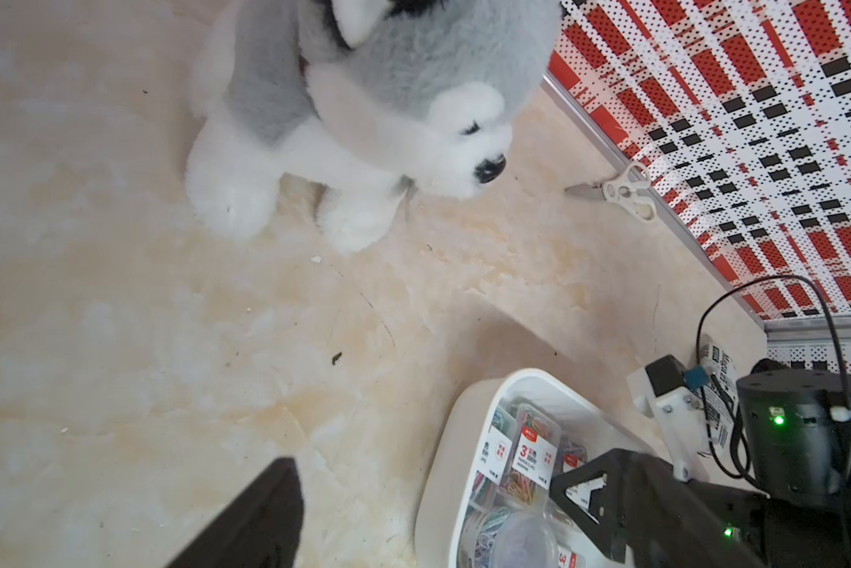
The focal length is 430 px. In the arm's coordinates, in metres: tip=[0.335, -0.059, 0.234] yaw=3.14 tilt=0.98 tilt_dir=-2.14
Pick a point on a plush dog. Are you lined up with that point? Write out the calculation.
Plush dog: at (367, 72)
Going straight down, the gripper lands at: (232, 416)
Offset right in the image ≈ -0.010 m (as if seen from straight overhead; perspective puts the point's pixel right of the landing spot)
Offset up in the image ≈ 0.120 m
Image right, in the arm's axes = (cos(yaw), sin(yaw)) = (cos(3.14), sin(3.14)) = (-1.000, 0.002)
Image up, in the arm's axes = (-sin(yaw), cos(yaw)) = (-0.002, -1.000)
Move = offset right · image right + offset up · image up = -0.010 · (-1.000, 0.002) + 0.120 · (-0.002, -1.000) = (0.010, -0.120) m
Target = tip + move = (0.335, -0.059) + (0.010, -0.120) = (0.345, -0.179) m
Length of the move = √(0.010² + (-0.120)²) = 0.120 m
Lined up (within 0.02 m)? 0.120 ≥ 0.02, so no
